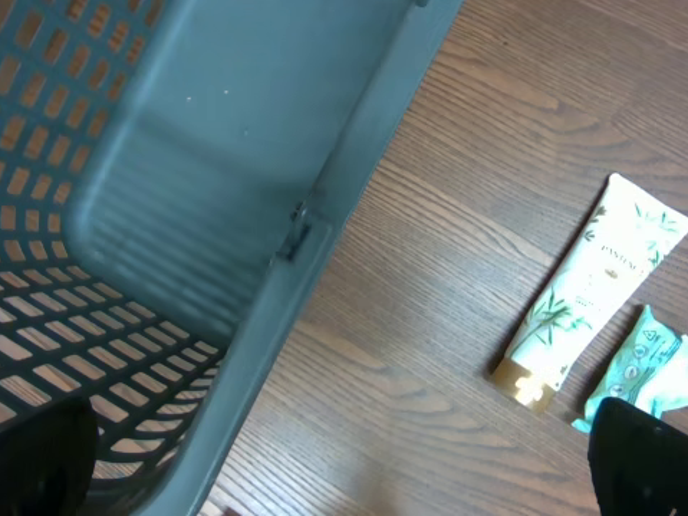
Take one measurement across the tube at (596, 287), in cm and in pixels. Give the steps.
Physical size ≈ 21.2 cm
Edge pixels: (523, 405), (653, 198)
Size in pixels = √((653 - 523)² + (405 - 198)²) = 244 px
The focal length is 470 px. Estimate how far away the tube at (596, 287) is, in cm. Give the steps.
Depth = focal length · physical size / size in pixels = 470 · 21.2 / 244 = 40.8 cm
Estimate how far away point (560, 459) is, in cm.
40.9
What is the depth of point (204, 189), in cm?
45.3
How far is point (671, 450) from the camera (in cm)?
7.1
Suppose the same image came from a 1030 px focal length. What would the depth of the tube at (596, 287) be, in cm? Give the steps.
Depth = focal length · physical size / size in pixels = 1030 · 21.2 / 244 = 89.5 cm
